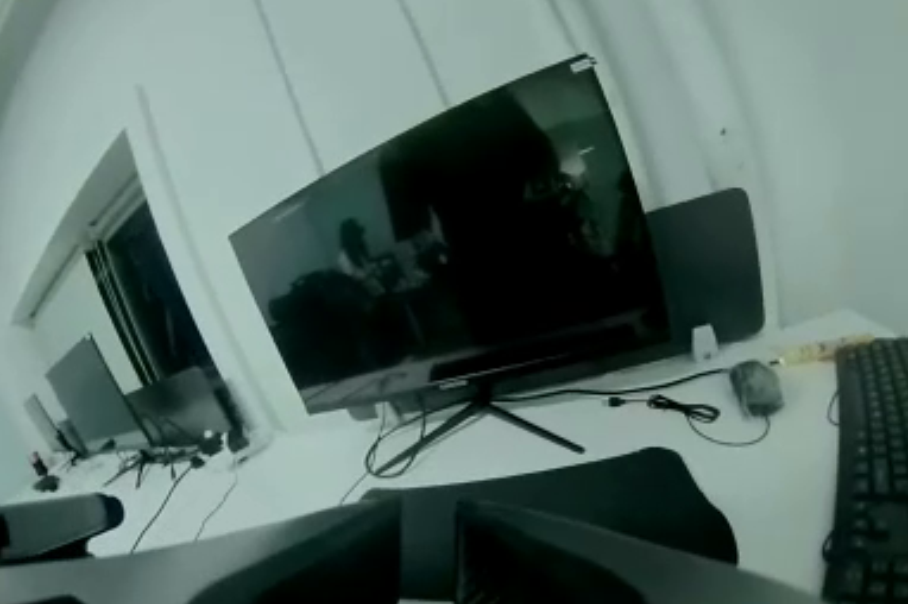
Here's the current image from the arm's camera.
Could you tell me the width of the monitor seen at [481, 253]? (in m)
0.374 m
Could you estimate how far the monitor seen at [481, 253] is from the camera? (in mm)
461 mm
